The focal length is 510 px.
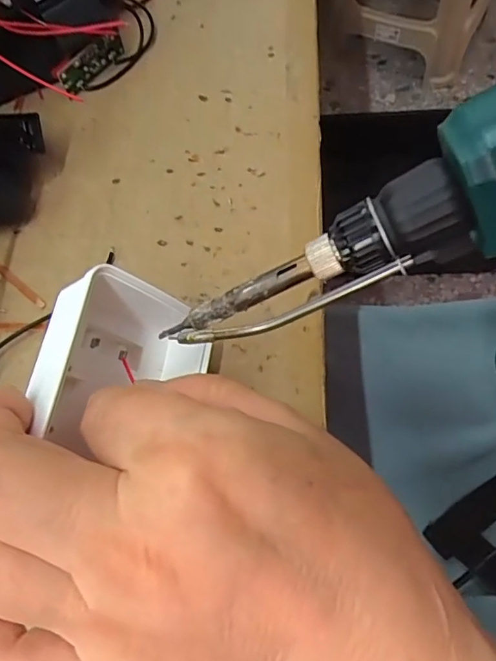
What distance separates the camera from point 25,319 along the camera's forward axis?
22.1 centimetres

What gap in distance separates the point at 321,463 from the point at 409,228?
67mm

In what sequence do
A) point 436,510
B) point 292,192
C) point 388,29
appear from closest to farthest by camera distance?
point 292,192
point 436,510
point 388,29

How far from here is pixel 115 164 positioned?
25.3 centimetres

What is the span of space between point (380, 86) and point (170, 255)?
127.8 centimetres

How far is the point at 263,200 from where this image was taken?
23.9cm

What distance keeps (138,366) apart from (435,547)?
0.979 ft

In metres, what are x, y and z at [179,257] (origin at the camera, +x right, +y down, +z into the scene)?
(-0.030, -0.032, 0.229)

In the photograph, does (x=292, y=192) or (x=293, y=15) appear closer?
(x=292, y=192)

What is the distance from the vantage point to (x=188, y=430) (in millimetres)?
117

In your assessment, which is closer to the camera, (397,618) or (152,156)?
(397,618)

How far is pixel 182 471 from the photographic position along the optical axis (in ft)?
0.360

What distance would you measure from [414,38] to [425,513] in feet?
4.004

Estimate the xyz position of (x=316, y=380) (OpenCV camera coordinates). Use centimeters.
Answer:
(2.7, 2.0, 20.2)

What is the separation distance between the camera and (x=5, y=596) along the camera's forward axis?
0.112 metres

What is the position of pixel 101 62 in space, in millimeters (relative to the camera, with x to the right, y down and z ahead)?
(-78, -144, 275)

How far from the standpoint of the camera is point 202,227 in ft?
0.771

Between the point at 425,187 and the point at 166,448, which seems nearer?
the point at 166,448

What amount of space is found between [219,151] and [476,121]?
147 millimetres

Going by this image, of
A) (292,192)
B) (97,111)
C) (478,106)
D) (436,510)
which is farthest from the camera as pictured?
(436,510)

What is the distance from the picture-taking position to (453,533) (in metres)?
0.386

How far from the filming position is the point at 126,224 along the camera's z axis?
9.40 inches
